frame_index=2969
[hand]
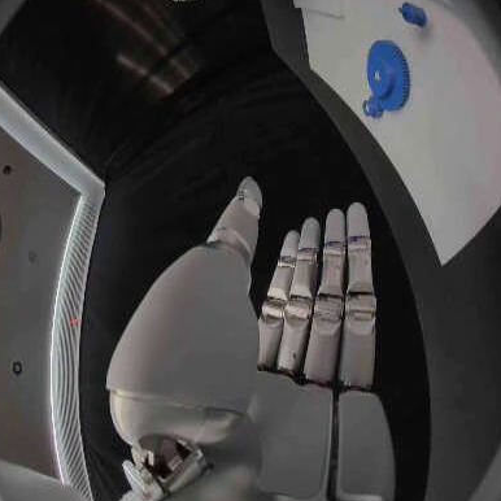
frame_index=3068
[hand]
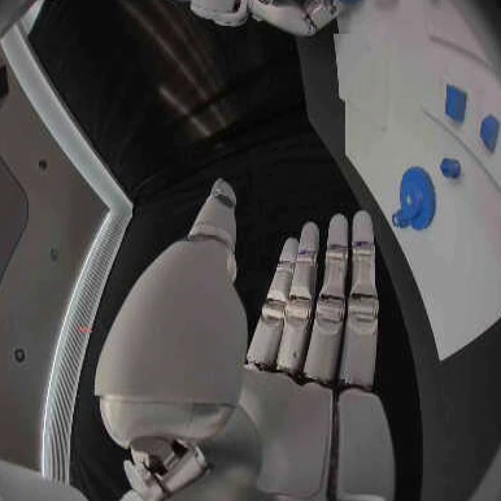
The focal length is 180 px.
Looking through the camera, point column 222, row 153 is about 134 centimeters away.
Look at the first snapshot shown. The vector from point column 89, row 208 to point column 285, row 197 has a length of 170 centimeters.
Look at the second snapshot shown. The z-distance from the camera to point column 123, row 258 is 127 centimeters.
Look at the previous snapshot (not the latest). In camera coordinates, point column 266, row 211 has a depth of 77 centimeters.
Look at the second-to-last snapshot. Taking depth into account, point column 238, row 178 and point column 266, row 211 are 23 centimeters apart.
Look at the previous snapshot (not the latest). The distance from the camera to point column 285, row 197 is 77 centimeters.
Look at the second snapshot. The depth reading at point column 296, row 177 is 106 centimeters.
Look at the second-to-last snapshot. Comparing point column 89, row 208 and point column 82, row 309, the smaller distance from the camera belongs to point column 82, row 309.
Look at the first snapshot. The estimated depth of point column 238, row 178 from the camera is 87 centimeters.
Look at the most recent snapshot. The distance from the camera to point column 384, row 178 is 23 centimeters.
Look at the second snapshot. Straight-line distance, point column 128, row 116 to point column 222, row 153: 83 centimeters.
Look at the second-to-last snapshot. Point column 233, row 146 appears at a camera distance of 96 centimeters.
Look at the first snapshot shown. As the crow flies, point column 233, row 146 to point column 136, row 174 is 88 centimeters.
